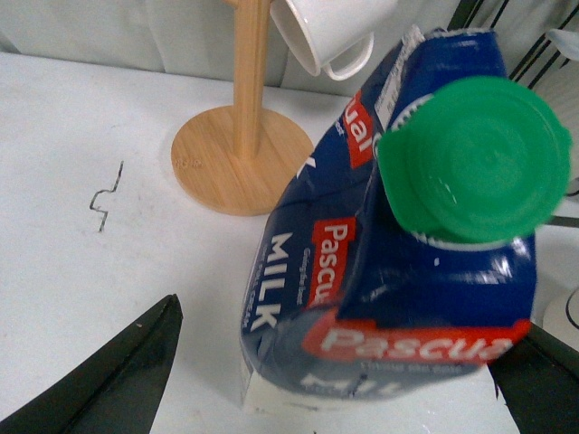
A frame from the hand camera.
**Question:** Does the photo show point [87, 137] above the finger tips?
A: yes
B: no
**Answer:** A

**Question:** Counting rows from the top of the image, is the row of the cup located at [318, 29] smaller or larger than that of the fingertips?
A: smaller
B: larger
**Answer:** A

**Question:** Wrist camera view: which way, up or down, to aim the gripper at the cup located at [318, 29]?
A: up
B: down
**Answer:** A

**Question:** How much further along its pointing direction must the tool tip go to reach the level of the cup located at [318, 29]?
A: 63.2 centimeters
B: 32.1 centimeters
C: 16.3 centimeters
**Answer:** C

